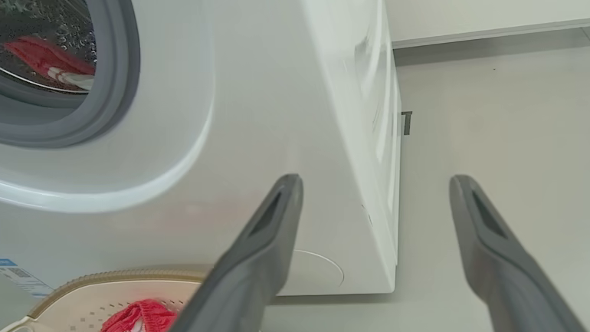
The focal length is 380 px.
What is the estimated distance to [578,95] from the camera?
0.618 metres

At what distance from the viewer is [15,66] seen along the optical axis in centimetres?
43.2

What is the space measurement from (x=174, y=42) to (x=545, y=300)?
0.886ft

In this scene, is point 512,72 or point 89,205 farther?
point 512,72

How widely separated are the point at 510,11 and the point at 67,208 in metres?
0.803

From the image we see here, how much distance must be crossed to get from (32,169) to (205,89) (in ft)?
0.780

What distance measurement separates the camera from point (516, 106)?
25.46 inches

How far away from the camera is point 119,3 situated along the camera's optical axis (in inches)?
10.25

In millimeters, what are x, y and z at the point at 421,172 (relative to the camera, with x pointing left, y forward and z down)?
(-205, 598, 10)

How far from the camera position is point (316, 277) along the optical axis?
17.14 inches

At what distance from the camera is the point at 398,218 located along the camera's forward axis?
0.544 m

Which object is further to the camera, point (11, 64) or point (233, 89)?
point (11, 64)

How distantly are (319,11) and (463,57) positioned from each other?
2.345 ft

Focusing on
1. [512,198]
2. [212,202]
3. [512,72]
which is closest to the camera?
[212,202]

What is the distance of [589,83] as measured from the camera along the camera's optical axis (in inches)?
24.83

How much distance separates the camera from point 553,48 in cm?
74.4

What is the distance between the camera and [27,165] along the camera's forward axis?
1.366 feet

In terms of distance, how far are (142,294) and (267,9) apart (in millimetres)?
357

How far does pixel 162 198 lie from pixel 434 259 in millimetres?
329

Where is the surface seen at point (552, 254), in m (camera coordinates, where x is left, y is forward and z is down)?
(-0.320, 0.434, 0.113)

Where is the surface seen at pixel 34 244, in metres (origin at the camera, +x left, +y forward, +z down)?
(0.300, 0.493, 0.091)

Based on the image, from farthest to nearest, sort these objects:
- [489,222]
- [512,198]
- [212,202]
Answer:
[512,198] > [212,202] > [489,222]
